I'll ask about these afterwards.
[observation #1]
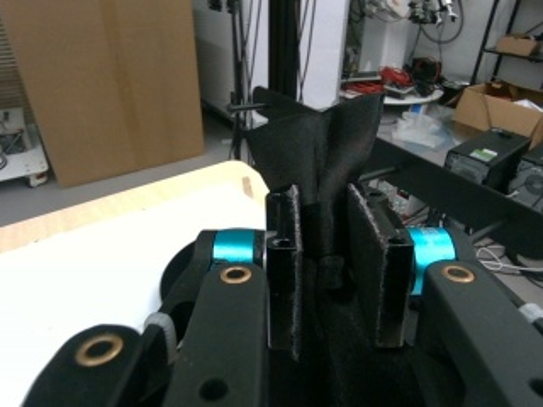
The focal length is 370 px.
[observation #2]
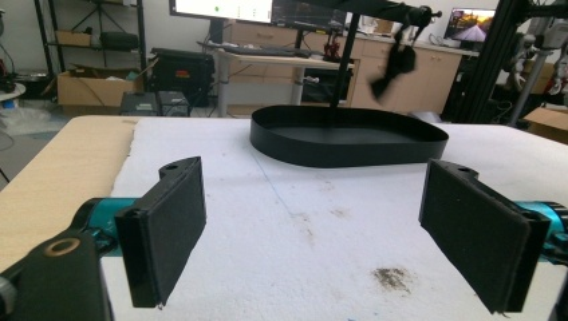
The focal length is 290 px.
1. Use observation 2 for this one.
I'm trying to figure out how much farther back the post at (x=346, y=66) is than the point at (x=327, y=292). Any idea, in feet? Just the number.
0.9
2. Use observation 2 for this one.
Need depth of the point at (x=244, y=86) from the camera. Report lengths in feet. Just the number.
6.5
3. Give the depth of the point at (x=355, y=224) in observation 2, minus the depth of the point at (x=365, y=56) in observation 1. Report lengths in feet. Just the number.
-8.6
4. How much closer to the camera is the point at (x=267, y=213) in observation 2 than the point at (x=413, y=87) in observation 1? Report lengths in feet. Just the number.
8.1
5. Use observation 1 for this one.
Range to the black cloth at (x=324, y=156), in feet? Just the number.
0.3
